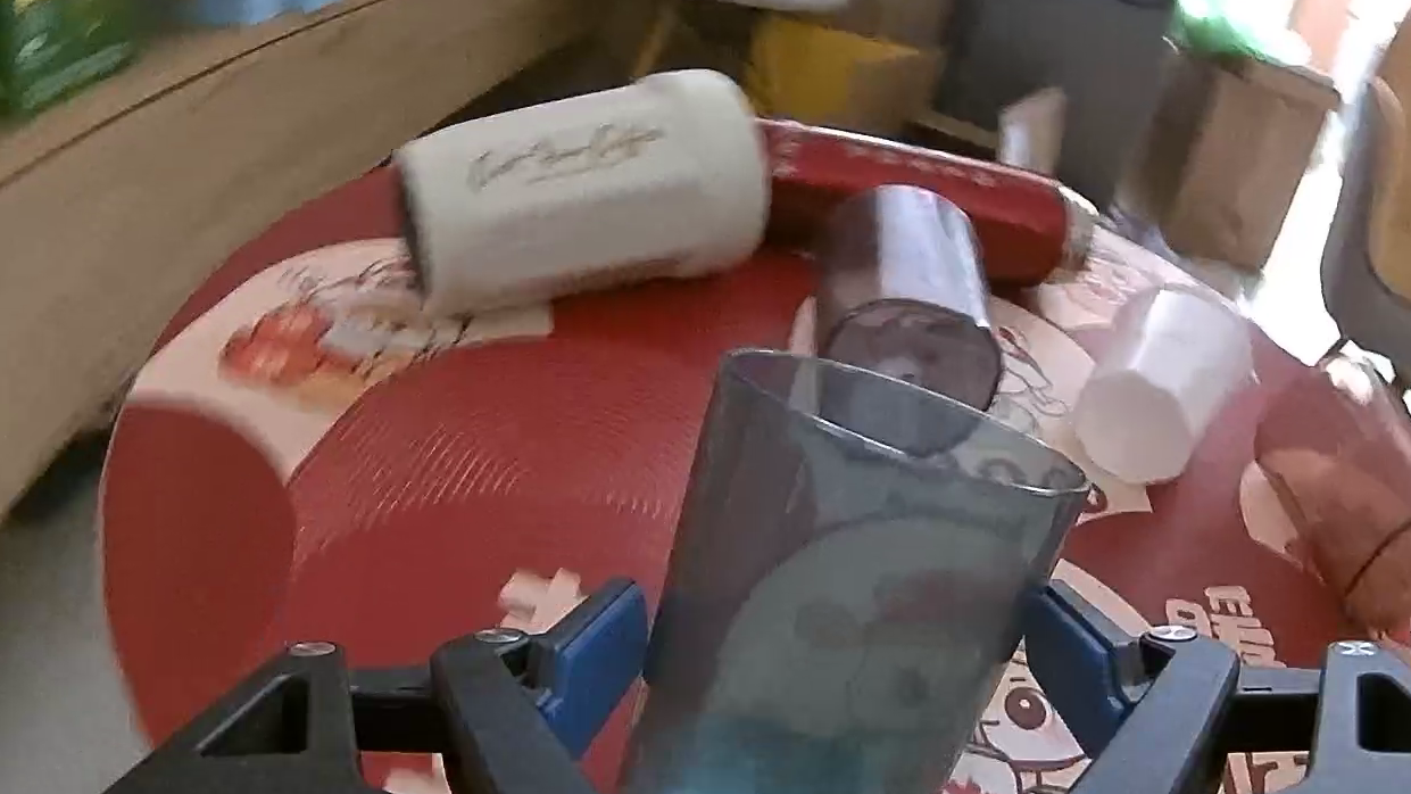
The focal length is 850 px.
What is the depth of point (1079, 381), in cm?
36.8
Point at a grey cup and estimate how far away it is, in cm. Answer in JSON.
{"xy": [847, 623], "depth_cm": 11.7}
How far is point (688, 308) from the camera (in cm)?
34.5
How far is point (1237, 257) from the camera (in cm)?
186.3
